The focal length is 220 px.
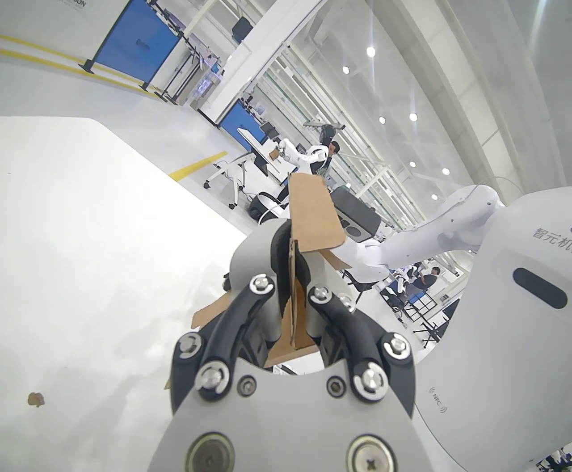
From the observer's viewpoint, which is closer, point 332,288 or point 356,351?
point 356,351

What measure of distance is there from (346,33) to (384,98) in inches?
62.69

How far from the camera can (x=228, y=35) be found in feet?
14.567

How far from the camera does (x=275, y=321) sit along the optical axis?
0.309 ft

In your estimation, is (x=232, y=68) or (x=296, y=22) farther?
(x=232, y=68)

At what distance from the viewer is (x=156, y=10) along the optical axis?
2.422 m

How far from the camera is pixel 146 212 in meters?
0.436

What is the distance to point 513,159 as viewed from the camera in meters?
3.883

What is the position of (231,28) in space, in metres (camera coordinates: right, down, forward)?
(-1.332, -4.548, 4.410)

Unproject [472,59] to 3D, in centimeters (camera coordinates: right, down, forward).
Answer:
(293.4, -287.7, 312.2)

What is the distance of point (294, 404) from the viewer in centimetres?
5.4

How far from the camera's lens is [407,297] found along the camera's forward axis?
4.781 meters

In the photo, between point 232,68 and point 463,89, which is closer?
point 463,89

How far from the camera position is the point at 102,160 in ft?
1.442

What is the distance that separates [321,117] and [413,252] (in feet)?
21.675

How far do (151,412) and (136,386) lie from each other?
0.032 metres

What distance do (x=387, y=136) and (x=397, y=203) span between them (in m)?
1.817

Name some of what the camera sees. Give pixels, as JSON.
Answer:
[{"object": "small brown scrap", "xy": [36, 400]}]
